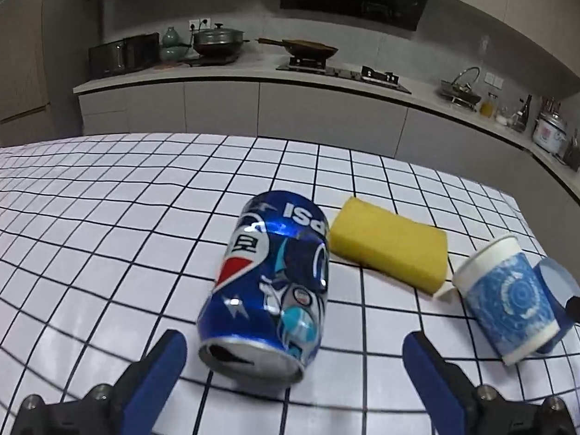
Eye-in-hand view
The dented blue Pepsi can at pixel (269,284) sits 130 millimeters from the camera.
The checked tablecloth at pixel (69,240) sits 214 millimeters from the camera.
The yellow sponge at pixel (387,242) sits 216 millimeters from the camera.
